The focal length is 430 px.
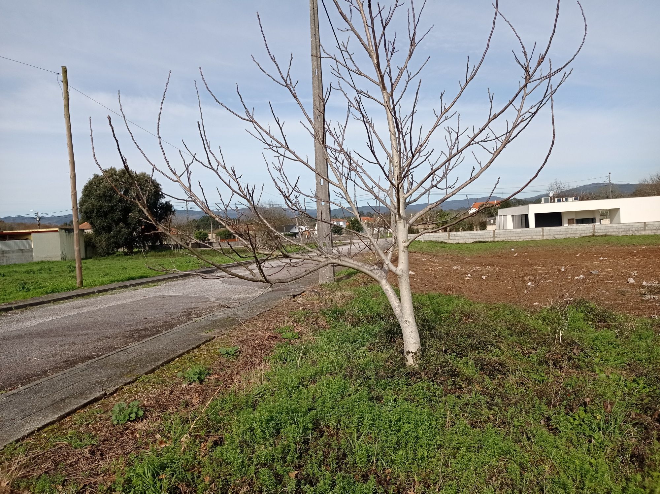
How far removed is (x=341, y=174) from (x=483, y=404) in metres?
2.37

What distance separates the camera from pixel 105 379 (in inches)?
163

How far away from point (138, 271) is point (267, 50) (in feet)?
47.8

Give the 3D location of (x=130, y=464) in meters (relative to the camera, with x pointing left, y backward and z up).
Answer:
(1.28, -2.73, -1.40)

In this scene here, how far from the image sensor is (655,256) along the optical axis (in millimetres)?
14859

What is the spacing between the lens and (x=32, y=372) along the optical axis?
4617 millimetres

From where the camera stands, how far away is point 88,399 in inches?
143

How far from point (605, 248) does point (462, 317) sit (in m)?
17.5

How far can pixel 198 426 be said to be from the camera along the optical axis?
3164 millimetres

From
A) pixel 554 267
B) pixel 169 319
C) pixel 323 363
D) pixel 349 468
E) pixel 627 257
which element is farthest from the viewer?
pixel 627 257

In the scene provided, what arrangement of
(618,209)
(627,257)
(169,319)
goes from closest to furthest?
(169,319), (627,257), (618,209)

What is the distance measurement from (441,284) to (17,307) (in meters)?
9.47

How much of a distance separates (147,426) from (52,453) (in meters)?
0.60

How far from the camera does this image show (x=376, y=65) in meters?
3.38

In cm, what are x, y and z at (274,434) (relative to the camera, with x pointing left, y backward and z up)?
(40, -307, -135)

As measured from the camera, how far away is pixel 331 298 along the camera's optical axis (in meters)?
7.70

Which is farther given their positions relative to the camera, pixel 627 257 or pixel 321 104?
pixel 627 257

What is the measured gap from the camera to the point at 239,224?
3.62 m

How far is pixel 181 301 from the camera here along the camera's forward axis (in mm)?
9305

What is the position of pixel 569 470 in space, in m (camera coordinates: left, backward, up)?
(-1.55, -2.75, -1.45)

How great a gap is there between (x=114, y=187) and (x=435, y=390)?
10.3ft

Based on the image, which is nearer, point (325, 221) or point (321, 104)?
point (325, 221)

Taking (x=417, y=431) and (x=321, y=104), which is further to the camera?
(x=321, y=104)
